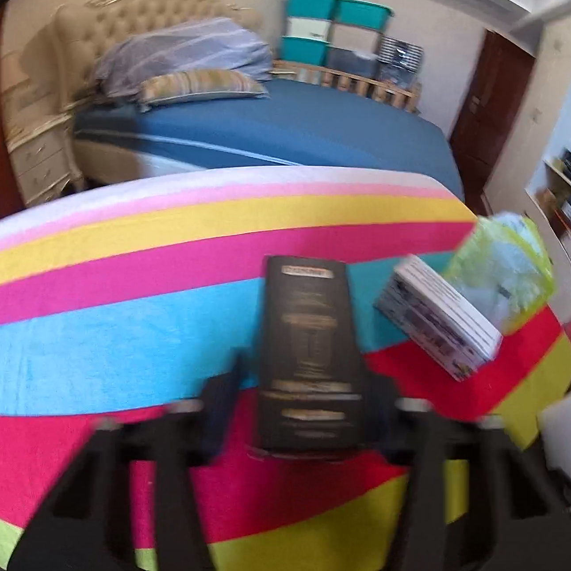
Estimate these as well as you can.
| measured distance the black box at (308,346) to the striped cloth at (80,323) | 5.3 in |
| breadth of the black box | 1.5 in |
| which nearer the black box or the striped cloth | The black box |
